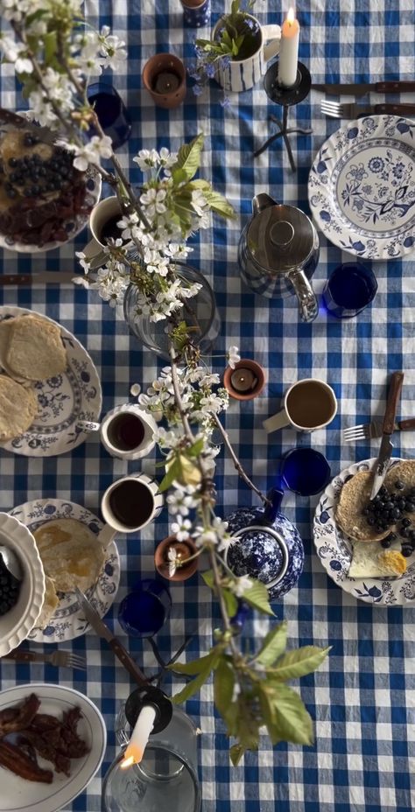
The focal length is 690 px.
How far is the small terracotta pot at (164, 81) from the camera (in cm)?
147.7
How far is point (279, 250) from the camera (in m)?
1.310
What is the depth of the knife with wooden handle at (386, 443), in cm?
145.4
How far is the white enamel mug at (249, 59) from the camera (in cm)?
138.6
